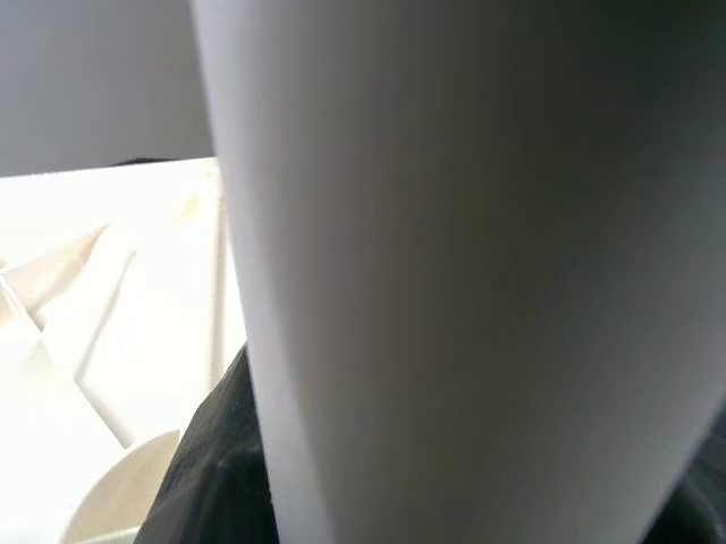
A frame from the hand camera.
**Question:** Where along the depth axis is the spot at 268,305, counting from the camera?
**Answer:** 5.5 cm

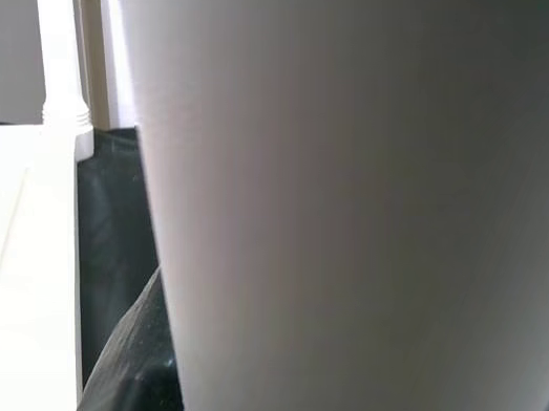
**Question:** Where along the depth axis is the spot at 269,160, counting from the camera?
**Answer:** 4.8 cm

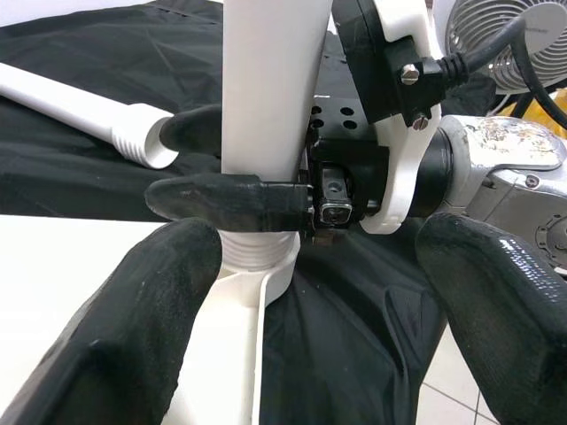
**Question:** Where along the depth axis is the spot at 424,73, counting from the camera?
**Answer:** 10.7 cm

